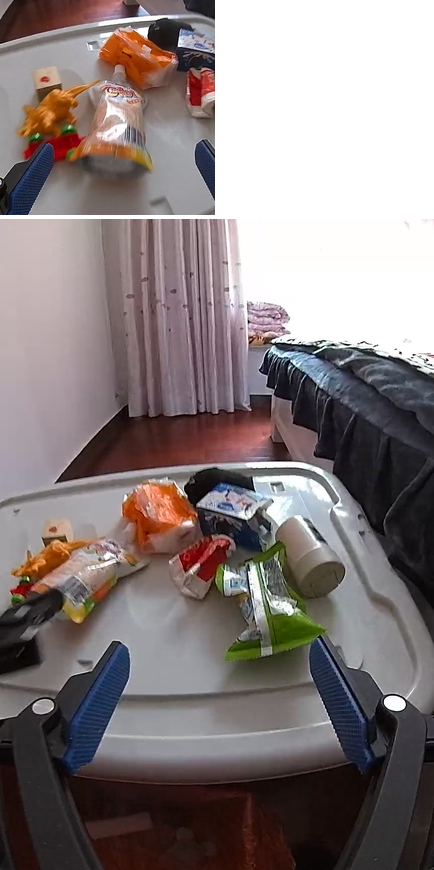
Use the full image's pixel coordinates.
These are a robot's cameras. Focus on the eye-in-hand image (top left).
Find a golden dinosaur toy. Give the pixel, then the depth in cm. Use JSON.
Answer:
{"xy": [51, 112], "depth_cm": 21.3}

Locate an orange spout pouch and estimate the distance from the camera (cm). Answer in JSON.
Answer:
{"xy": [118, 124], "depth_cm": 17.1}

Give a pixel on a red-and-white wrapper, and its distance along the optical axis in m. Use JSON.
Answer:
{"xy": [201, 89], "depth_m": 0.230}

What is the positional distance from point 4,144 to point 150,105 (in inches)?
7.61

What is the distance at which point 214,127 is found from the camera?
0.217 m

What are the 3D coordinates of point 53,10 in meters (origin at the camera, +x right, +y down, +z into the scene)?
(-0.459, -0.782, 1.389)

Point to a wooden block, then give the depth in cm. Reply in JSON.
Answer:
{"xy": [45, 80], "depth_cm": 23.9}

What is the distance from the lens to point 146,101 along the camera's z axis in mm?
249

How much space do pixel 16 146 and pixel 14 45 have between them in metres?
0.229

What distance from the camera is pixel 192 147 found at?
0.665 ft

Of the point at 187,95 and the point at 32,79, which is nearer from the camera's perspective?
the point at 187,95

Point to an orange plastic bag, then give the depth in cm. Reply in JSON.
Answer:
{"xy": [136, 55], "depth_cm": 25.4}

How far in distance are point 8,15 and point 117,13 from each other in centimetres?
86.8

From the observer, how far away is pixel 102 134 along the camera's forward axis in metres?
0.160

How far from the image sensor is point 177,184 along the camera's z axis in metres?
0.176

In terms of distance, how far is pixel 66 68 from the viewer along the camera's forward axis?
0.299 metres

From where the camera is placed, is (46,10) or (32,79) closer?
(32,79)

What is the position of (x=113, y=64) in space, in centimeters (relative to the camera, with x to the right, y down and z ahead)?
(0.9, -6.7, 30.0)

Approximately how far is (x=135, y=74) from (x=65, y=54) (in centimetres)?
13.6

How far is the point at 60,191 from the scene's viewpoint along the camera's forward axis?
17.8 cm

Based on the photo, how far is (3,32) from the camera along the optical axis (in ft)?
3.842

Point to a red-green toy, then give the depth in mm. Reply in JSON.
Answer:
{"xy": [58, 143], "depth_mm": 202}

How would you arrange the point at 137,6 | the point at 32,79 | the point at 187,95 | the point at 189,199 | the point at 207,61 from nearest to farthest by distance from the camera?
the point at 189,199, the point at 187,95, the point at 207,61, the point at 32,79, the point at 137,6
